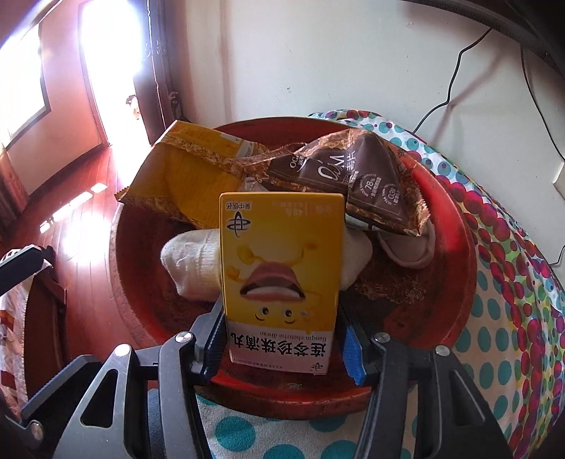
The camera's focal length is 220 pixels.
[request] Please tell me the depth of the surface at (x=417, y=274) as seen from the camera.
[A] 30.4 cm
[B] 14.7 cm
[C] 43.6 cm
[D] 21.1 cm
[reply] B
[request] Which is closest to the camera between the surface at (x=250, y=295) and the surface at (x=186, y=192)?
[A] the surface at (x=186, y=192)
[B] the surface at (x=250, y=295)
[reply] B
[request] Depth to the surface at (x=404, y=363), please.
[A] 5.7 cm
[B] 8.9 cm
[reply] A
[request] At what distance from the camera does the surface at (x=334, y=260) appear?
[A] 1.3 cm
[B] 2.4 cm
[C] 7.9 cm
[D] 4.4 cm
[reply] C
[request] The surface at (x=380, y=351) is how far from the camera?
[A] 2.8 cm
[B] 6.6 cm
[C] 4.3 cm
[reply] B
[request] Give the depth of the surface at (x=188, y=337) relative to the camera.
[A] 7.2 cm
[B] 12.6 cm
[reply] A
